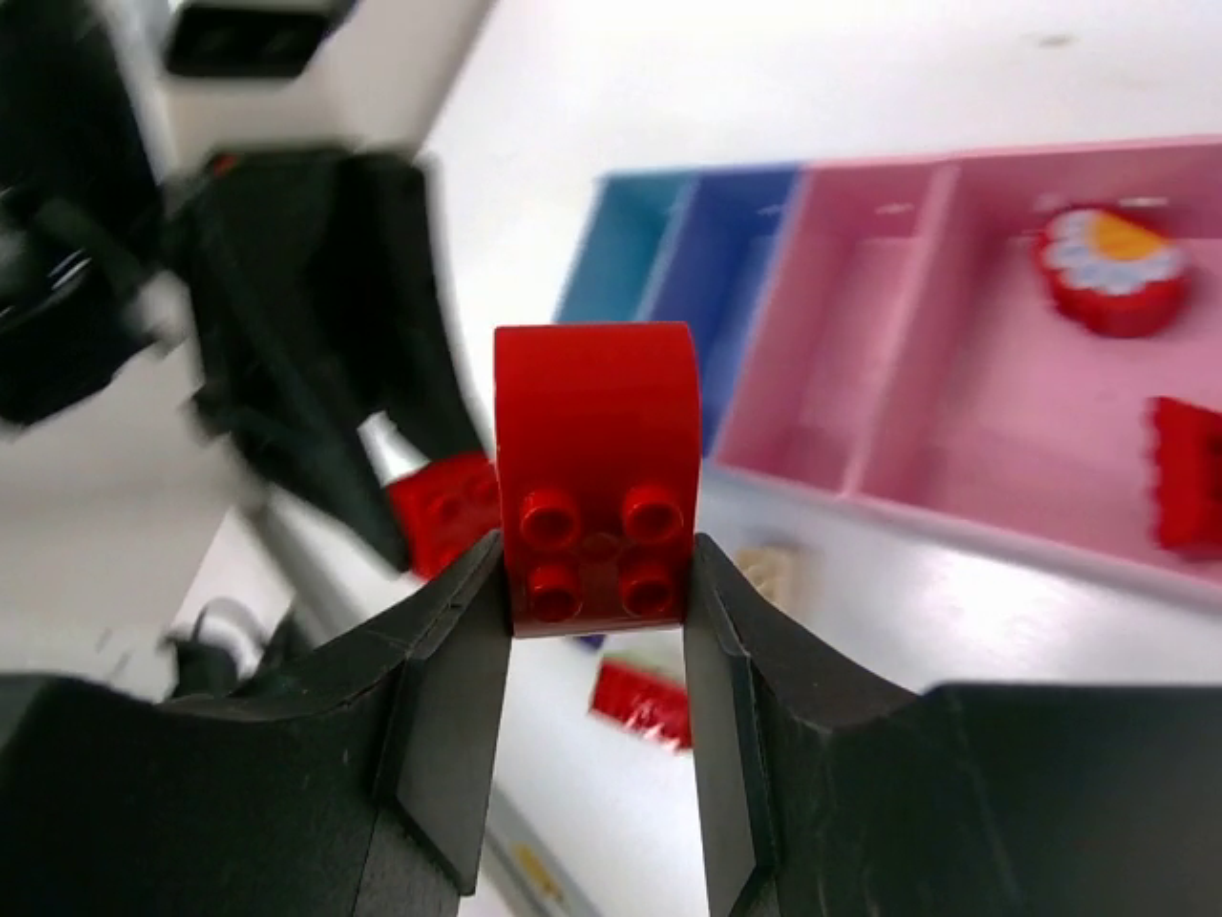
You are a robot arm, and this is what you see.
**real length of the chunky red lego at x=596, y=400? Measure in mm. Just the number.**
54

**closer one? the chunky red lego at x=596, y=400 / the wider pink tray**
chunky red lego

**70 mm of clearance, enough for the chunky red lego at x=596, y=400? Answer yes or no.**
yes

